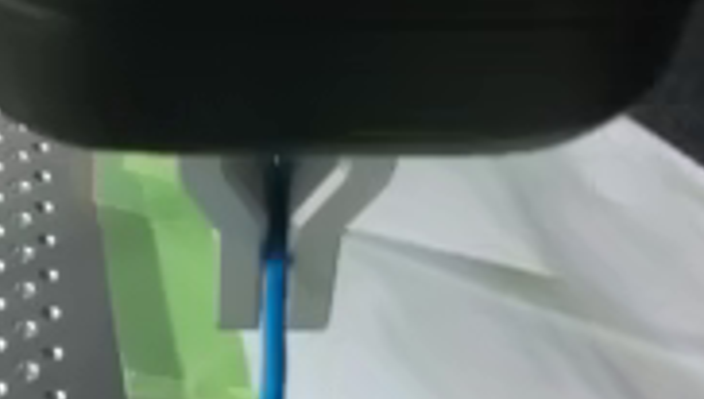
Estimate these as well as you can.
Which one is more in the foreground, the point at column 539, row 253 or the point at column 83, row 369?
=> point at column 83, row 369
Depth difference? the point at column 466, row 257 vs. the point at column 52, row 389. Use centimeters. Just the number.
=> 18.8
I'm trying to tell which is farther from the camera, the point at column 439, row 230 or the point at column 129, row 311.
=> point at column 439, row 230
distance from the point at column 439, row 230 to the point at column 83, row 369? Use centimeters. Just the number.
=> 23.2
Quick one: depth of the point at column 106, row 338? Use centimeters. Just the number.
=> 40.9
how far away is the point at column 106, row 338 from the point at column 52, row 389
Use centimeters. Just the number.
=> 3.5
